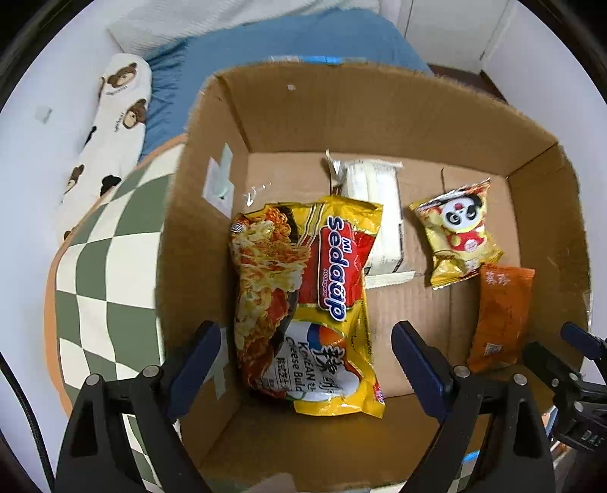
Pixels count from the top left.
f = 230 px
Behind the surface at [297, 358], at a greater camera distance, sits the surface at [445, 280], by 4.3 cm.
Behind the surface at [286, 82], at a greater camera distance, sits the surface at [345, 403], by 2.4 cm.
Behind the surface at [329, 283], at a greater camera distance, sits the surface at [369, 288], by 5.2 cm.
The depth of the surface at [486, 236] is 16.0 cm.
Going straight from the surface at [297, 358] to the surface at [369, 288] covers 9.0 cm.
